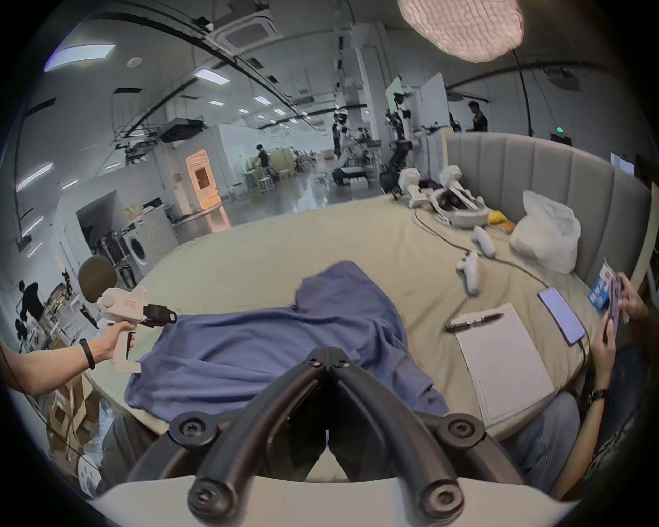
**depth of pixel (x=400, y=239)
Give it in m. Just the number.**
0.61

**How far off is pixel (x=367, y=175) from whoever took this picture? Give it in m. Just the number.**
3.76

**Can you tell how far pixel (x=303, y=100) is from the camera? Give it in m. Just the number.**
5.54

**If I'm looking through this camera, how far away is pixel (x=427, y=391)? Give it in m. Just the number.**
0.21

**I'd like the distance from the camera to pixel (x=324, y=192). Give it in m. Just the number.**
3.72

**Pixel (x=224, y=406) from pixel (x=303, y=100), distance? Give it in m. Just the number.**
8.27

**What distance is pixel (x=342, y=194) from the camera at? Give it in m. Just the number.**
3.28

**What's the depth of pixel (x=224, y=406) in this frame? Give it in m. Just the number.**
0.24

